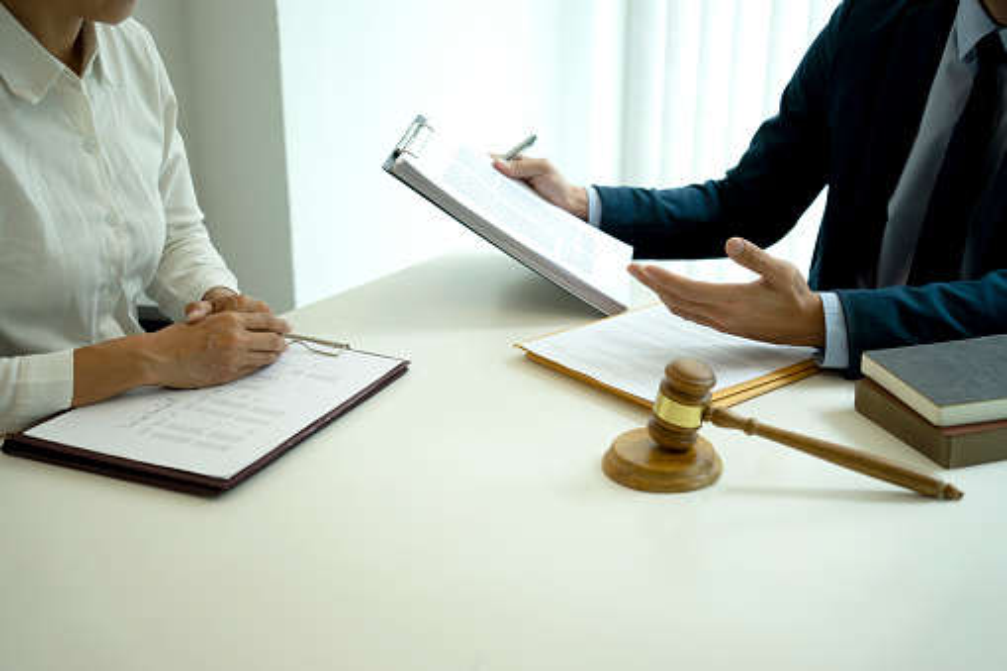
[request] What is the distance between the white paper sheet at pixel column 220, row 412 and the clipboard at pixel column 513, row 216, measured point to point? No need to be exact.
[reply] Roughly 423 mm.
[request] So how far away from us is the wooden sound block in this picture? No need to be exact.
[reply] Maybe 1016 mm.
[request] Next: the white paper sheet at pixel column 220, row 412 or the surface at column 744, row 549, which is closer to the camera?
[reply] Closer: the surface at column 744, row 549
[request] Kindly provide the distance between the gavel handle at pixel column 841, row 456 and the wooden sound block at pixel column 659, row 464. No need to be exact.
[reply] It comes to 132 mm.
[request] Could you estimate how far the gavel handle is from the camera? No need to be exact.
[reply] The depth is 996 mm.
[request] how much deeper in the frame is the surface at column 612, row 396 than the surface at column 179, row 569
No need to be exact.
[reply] That's about 258 mm.
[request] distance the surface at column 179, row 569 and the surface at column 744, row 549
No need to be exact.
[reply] My estimate is 382 mm.
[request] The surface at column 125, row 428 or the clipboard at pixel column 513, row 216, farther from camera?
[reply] It's the clipboard at pixel column 513, row 216.
